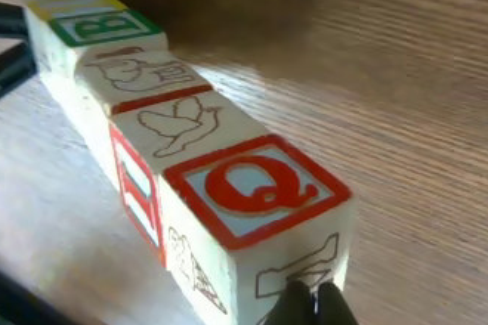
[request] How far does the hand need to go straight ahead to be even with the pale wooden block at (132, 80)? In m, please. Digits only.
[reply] 0.055
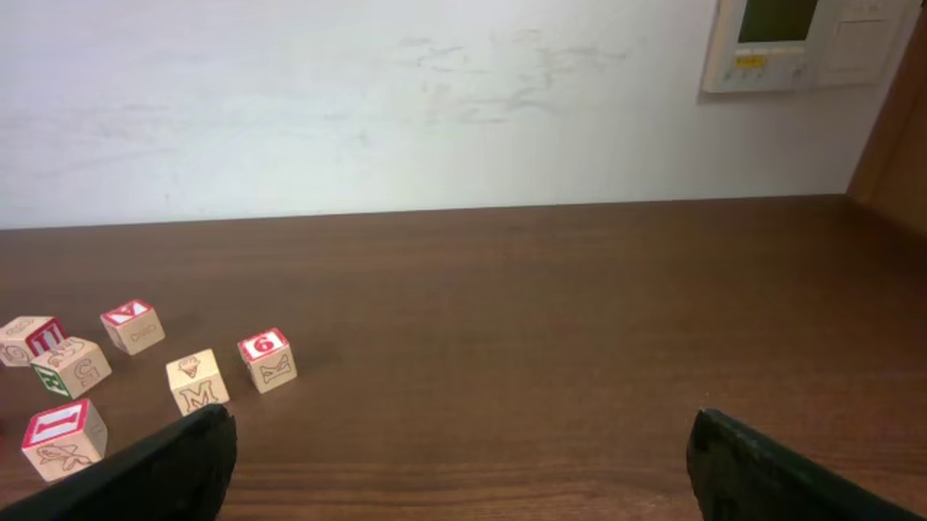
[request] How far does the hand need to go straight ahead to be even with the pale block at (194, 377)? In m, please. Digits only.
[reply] 0.182
